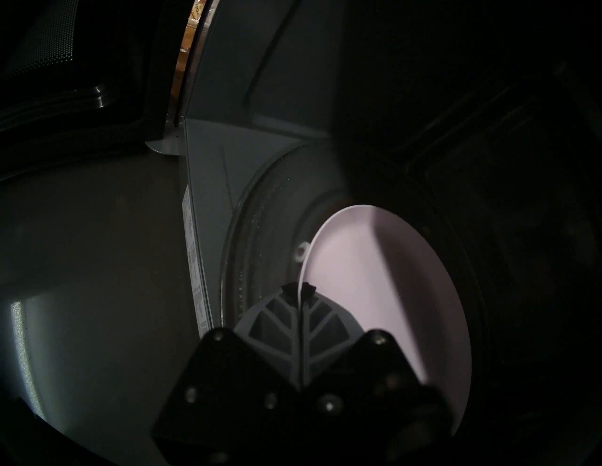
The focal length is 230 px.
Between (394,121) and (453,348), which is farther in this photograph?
(394,121)

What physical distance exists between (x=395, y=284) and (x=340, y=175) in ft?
0.37

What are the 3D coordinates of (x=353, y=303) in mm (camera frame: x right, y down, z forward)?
(43, 59, 174)

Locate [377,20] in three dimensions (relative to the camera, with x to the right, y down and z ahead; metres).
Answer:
(0.055, -0.144, 0.134)

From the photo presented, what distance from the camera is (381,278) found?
19.6cm

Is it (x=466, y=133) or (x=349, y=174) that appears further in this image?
(x=466, y=133)

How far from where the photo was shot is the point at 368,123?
0.24 meters

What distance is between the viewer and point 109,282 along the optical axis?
134 millimetres

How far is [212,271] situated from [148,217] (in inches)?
3.10

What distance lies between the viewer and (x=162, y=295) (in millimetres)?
148

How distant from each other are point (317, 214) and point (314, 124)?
0.10 meters

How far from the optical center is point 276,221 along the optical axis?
158mm

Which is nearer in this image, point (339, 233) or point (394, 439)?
point (394, 439)

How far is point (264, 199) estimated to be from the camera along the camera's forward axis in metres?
0.16

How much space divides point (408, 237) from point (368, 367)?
6.66 inches

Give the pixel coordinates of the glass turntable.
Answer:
(260, 243)

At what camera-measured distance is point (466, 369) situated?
0.16 m

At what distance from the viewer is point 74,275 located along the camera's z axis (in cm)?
12.2
